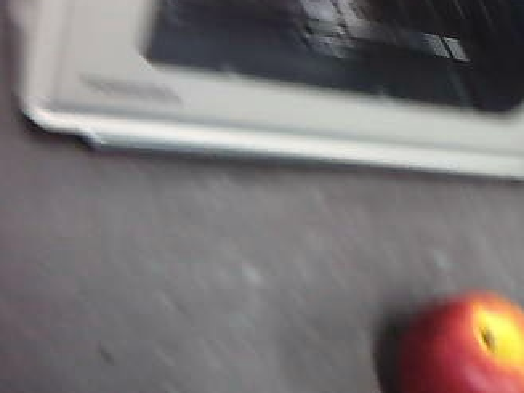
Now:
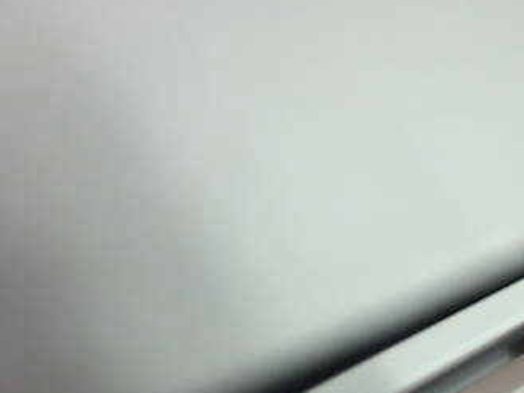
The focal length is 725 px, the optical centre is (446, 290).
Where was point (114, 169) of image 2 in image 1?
out of view
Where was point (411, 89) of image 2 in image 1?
out of view
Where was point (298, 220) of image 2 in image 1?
out of view
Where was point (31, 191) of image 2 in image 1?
out of view
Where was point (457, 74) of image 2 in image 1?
out of view
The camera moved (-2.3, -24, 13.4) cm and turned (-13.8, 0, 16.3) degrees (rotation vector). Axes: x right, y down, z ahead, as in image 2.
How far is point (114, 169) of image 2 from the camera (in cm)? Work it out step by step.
Match in image 1: out of view, so can't triangulate
Estimated depth: about 11.4 cm
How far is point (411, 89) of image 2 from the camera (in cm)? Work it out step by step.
Match in image 1: out of view, so can't triangulate
Estimated depth: about 14.2 cm
